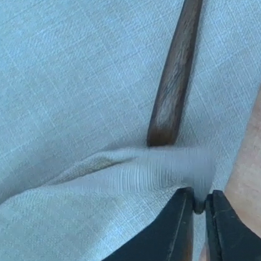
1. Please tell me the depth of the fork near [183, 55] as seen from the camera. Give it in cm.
16.1 cm, roughly.
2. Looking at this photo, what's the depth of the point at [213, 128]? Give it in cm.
Roughly 16.6 cm from the viewpoint.
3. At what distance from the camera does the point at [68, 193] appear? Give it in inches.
That's 6.7 in.
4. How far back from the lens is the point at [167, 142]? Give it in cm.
It's 16.8 cm away.
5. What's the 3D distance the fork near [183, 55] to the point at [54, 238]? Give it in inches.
Around 3.7 in, point to point.
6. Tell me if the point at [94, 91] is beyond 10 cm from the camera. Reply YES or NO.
YES
